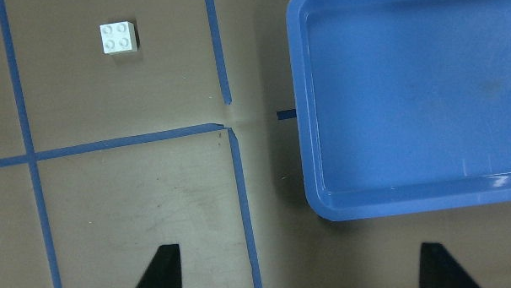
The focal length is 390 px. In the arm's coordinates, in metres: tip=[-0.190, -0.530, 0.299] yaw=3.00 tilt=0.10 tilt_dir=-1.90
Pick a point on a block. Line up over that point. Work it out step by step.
Block: at (118, 36)
Going straight down, the gripper lands at: (280, 151)
Error right in the image ≈ -0.180 m
Error up in the image ≈ 0.135 m
Image right, in the arm's axes = (cos(yaw), sin(yaw)) = (cos(3.00), sin(3.00)) = (-0.990, 0.141)
Image up, in the arm's axes = (-sin(yaw), cos(yaw)) = (-0.141, -0.990)
Move = error right * image right + error up * image up = -0.180 * (-0.990, 0.141) + 0.135 * (-0.141, -0.990) = (0.159, -0.159) m
New position = tip + move = (-0.190, -0.530) + (0.159, -0.159) = (-0.031, -0.689) m
Distance to move = sqrt(0.159^2 + (-0.159)^2) = 0.225 m
Lined up before moving (within 0.02 m)? 0.225 >= 0.02, so no
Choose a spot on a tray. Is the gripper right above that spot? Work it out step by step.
Tray: at (421, 89)
Going straight down, the gripper lands at: (280, 151)
Error right in the image ≈ 0.167 m
Error up in the image ≈ 0.069 m
Image right, in the arm's axes = (cos(yaw), sin(yaw)) = (cos(3.00), sin(3.00)) = (-0.990, 0.141)
Image up, in the arm's axes = (-sin(yaw), cos(yaw)) = (-0.141, -0.990)
Move = error right * image right + error up * image up = 0.167 * (-0.990, 0.141) + 0.069 * (-0.141, -0.990) = (-0.175, -0.045) m
New position = tip + move = (-0.190, -0.530) + (-0.175, -0.045) = (-0.365, -0.575) m
Distance to move = sqrt((-0.175)^2 + (-0.045)^2) = 0.181 m
Lined up (within 0.02 m)? 0.181 >= 0.02, so no
